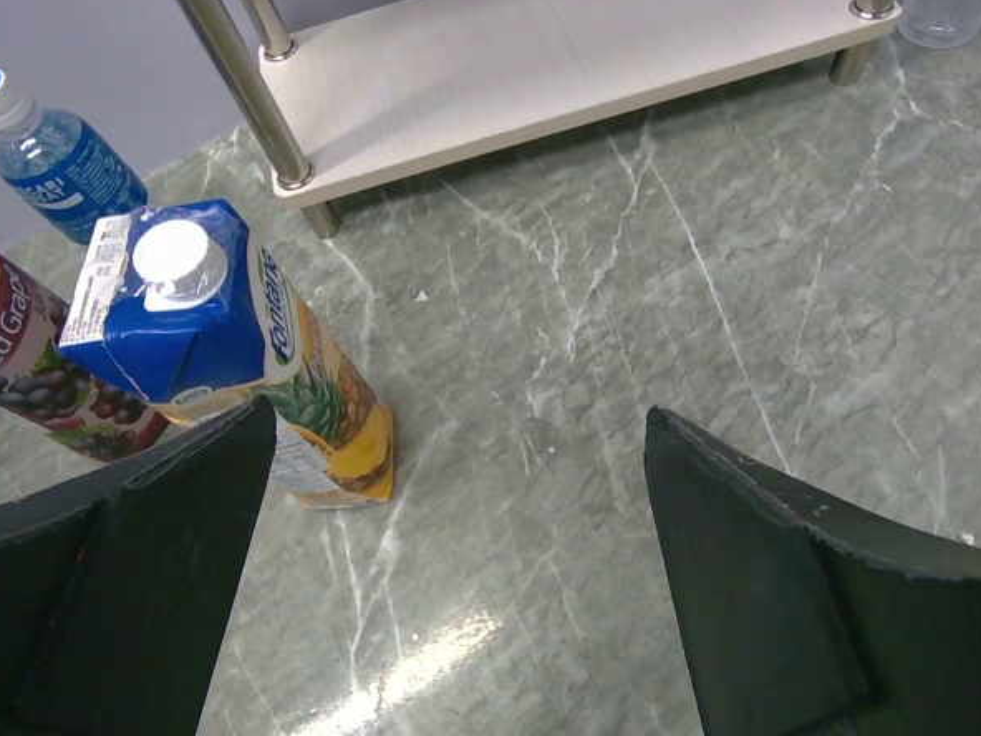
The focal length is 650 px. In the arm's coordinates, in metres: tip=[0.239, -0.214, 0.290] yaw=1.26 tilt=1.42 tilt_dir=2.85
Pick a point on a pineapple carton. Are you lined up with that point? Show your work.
Pineapple carton: at (206, 340)
Where the gripper would land if it went straight down: (531, 609)
Gap right in the picture ≈ -0.109 m
Gap up in the picture ≈ 0.065 m
Picture right, in the arm's axes = (cos(yaw), sin(yaw)) = (cos(1.26), sin(1.26)) = (0.306, 0.952)
Picture up, in the arm's axes = (-sin(yaw), cos(yaw)) = (-0.952, 0.306)
Move = gap right · picture right + gap up · picture up = -0.109 · (0.306, 0.952) + 0.065 · (-0.952, 0.306) = (-0.095, -0.084) m
New position = tip + move = (0.239, -0.214) + (-0.095, -0.084) = (0.144, -0.298) m
Distance to move = √((-0.095)² + (-0.084)²) = 0.127 m
Lined up (within 0.02 m)? 0.127 ≥ 0.02, so no
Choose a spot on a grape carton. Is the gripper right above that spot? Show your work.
Grape carton: at (22, 363)
Where the gripper would land if it went straight down: (531, 609)
Gap right in the picture ≈ -0.275 m
Gap up in the picture ≈ 0.109 m
Picture right, in the arm's axes = (cos(yaw), sin(yaw)) = (cos(1.26), sin(1.26)) = (0.306, 0.952)
Picture up, in the arm's axes = (-sin(yaw), cos(yaw)) = (-0.952, 0.306)
Move = gap right · picture right + gap up · picture up = -0.275 · (0.306, 0.952) + 0.109 · (-0.952, 0.306) = (-0.188, -0.228) m
New position = tip + move = (0.239, -0.214) + (-0.188, -0.228) = (0.051, -0.442) m
Distance to move = √((-0.188)² + (-0.228)²) = 0.296 m
Lined up (within 0.02 m)? 0.296 ≥ 0.02, so no
